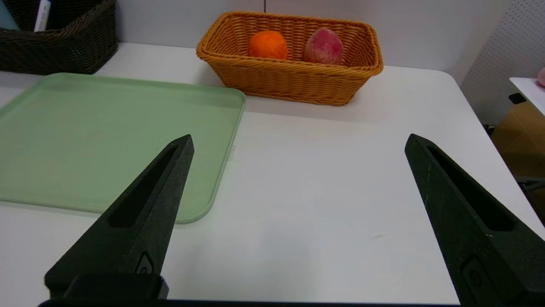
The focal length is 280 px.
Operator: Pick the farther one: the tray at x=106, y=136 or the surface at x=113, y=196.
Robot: The tray at x=106, y=136
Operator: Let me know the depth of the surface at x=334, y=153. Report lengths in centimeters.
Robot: 41.0 cm
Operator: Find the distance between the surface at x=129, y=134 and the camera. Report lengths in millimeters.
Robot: 418 mm
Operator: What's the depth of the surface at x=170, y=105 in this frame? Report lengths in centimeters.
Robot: 47.2 cm
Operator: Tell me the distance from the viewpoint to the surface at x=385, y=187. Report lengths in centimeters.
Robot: 36.8 cm
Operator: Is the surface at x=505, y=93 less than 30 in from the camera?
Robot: Nope
